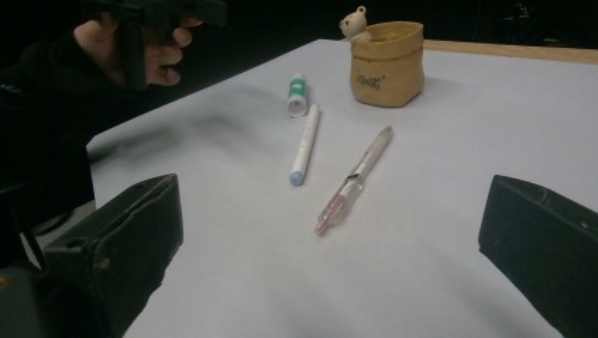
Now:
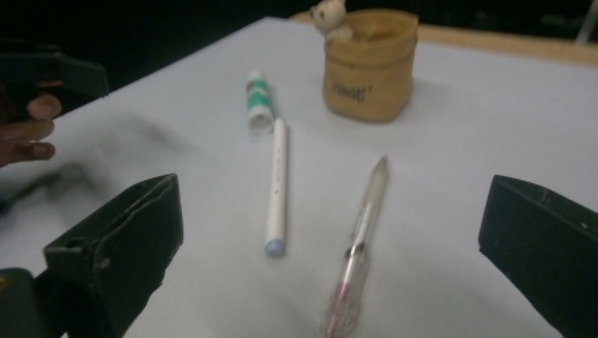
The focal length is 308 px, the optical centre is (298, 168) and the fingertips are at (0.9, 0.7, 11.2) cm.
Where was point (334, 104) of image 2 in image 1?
[359, 94]
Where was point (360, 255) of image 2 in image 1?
[355, 181]
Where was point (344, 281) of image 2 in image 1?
[340, 193]
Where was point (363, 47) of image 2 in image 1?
[377, 43]
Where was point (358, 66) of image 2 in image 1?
[375, 60]
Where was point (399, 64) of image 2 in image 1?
[407, 57]
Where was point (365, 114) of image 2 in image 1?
[382, 100]
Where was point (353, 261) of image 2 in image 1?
[350, 184]
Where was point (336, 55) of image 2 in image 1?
[358, 53]
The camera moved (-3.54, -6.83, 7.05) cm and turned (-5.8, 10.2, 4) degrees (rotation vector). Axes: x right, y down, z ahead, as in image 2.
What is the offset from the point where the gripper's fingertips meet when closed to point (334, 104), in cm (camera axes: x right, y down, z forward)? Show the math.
Same point in image 1: (359, 94)
Lens distortion: small
Without the rotation = (359, 94) rotated by (5.8, -10.2, -4) degrees = (298, 59)
Disparity in y = 59 − 104 = -45 px
Pixels from centre = 59 − 168 = -109 px
Depth = (focal length × move down − pixels from centre × move ahead) ÷ disparity = (308 × (-6.83) − (-109) × 7.05) ÷ (-45) = (-2103.64 − (-768.45)) ÷ (-45) = -1335.19 ÷ (-45) = 29.7 cm
Right of the camera = (x − centre x) × depth ÷ focal length = (334 − 298) × 29.7 ÷ 308 = 3.5 cm
Down from the camera = (y − centre y) × depth ÷ focal length = (104 − 168) × 29.7 ÷ 308 = -6.2 cm
From the fingertips = (right, down, depth) − fingertips = (3.5, -6.2, 29.7) − (0.9, 0.7, 11.2) = (2.6, -6.9, 18.5) cm
Would closing now pinch that exact spot? no
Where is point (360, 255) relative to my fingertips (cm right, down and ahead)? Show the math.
Same point in image 1: (355, 181)
Lens distortion: small
Without the rotation = (355, 181) rotated by (5.8, -10.2, -4) degrees = (299, 148)
Disparity in y = 148 − 255 = -107 px
Pixels from centre = 148 − 168 = -20 px
Depth = (focal length × move down − pixels from centre × move ahead) ÷ disparity = (308 × (-6.83) − (-20) × 7.05) ÷ (-107) = (-2103.64 − (-141)) ÷ (-107) = -1962.64 ÷ (-107) = 18.3 cm
Right of the camera = (x − centre x) × depth ÷ focal length = (360 − 298) × 18.3 ÷ 308 = 3.7 cm
Down from the camera = (y − centre y) × depth ÷ focal length = (255 − 168) × 18.3 ÷ 308 = 5.2 cm
From the fingertips = (right, down, depth) − fingertips = (3.7, 5.2, 18.3) − (0.9, 0.7, 11.2) = (2.8, 4.5, 7.1) cm
Would closing now pinch that exact spot? no
